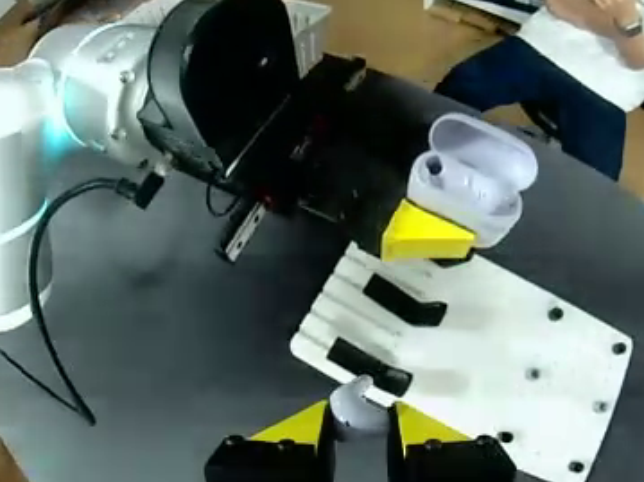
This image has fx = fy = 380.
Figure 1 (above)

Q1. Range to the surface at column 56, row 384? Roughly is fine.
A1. 33 cm

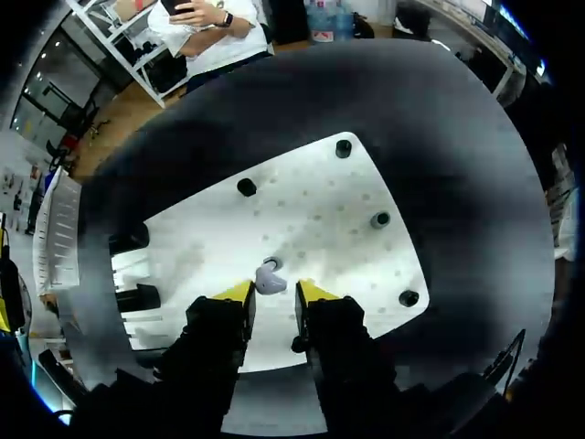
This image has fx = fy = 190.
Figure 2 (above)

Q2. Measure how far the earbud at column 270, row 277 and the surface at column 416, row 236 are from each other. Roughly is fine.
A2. 12 cm

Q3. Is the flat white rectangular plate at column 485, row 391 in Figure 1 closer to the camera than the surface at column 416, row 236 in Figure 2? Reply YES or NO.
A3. NO

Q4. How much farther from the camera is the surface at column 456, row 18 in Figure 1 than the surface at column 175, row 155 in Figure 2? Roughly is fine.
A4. 144 cm

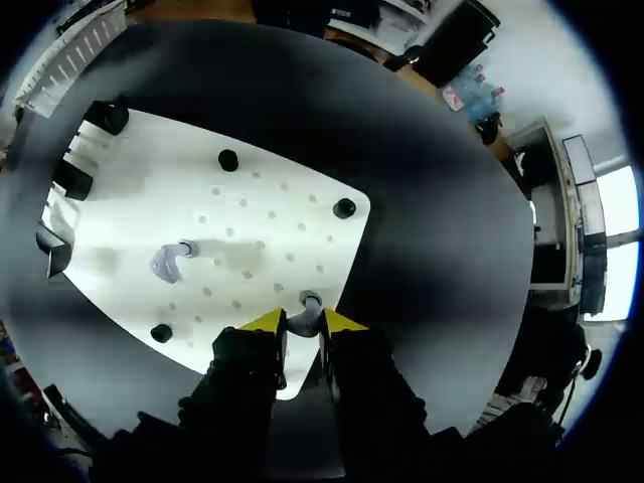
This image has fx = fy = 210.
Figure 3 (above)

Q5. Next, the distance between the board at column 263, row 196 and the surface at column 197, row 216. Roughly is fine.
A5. 4 cm

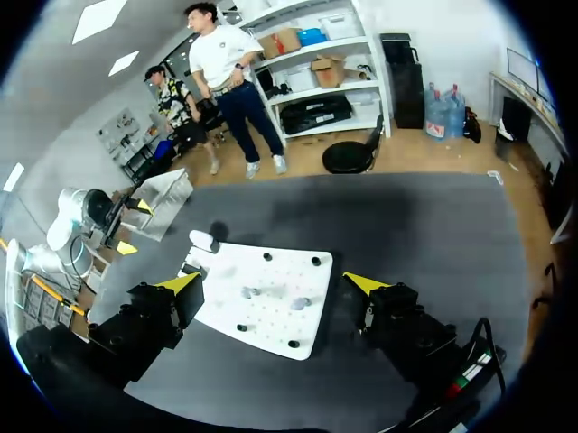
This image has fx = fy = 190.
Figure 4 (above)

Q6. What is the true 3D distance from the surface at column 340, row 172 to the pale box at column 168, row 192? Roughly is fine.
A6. 86 cm

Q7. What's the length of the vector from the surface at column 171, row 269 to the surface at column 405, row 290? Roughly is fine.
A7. 46 cm

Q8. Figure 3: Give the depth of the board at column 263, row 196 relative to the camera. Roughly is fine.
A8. 13 cm

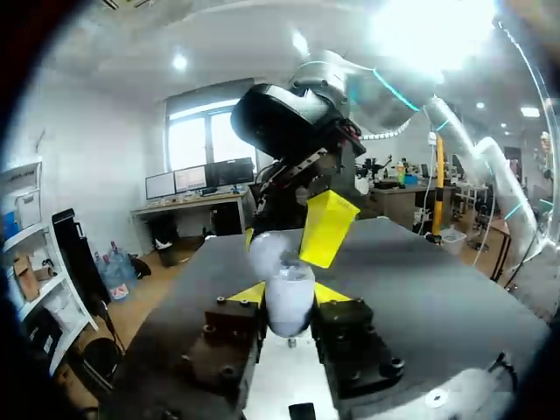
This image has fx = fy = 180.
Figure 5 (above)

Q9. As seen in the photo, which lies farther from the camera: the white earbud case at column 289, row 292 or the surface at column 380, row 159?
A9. the surface at column 380, row 159

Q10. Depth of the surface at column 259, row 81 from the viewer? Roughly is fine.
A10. 242 cm

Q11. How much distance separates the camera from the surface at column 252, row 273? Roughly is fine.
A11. 39 cm

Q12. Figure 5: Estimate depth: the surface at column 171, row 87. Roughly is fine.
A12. 192 cm

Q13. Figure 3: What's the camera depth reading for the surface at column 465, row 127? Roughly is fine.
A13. 21 cm

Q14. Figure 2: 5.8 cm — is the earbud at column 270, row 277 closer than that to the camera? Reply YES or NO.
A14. NO

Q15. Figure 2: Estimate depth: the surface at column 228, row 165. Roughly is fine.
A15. 17 cm

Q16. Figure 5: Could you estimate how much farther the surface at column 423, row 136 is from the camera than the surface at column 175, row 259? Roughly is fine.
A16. 45 cm

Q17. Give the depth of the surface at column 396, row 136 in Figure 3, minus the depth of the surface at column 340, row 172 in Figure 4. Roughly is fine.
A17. -85 cm

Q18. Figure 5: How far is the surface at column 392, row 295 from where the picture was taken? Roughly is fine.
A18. 26 cm

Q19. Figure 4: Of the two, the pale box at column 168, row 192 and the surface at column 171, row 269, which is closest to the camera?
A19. the surface at column 171, row 269

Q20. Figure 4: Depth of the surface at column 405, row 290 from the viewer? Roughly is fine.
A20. 7 cm

